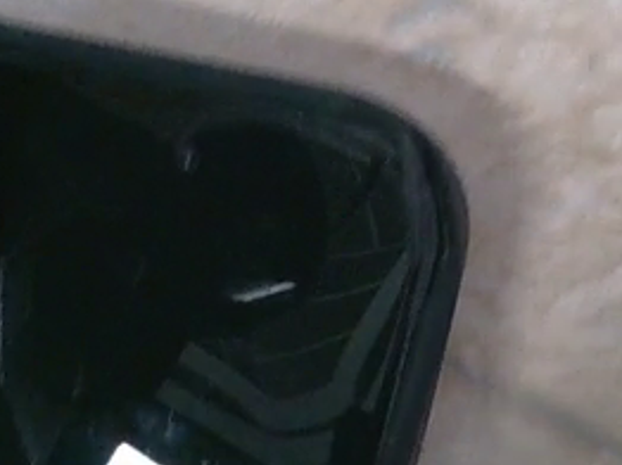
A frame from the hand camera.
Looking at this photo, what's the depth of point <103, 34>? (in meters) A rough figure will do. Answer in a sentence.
Point <103, 34> has a depth from the camera of 0.11 m.
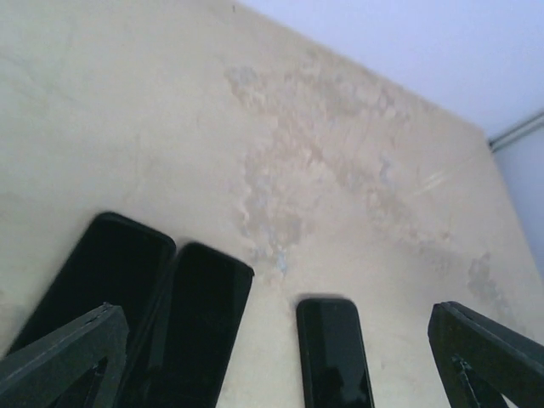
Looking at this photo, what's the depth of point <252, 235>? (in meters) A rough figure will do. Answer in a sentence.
Point <252, 235> has a depth from the camera of 0.36 m.
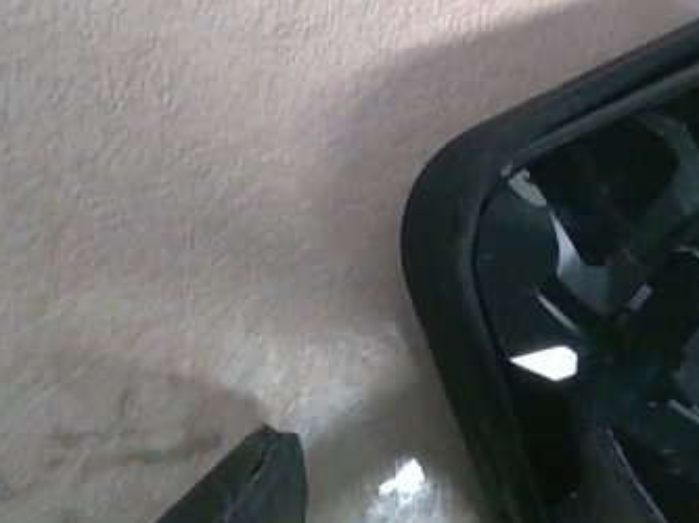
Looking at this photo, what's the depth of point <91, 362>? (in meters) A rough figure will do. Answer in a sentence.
Point <91, 362> has a depth from the camera of 0.09 m.
